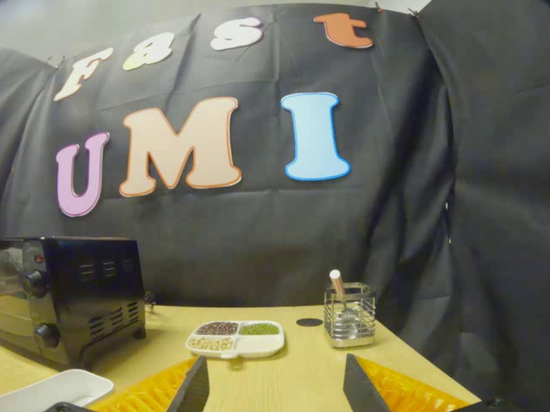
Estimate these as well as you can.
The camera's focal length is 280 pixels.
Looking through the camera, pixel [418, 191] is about 736 mm away.
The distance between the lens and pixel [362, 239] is 706 mm.
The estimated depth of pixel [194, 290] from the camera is 737 mm.
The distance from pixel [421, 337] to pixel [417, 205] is 469 mm.
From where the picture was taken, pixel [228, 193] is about 748 mm away.
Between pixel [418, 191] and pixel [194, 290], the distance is 728 mm.
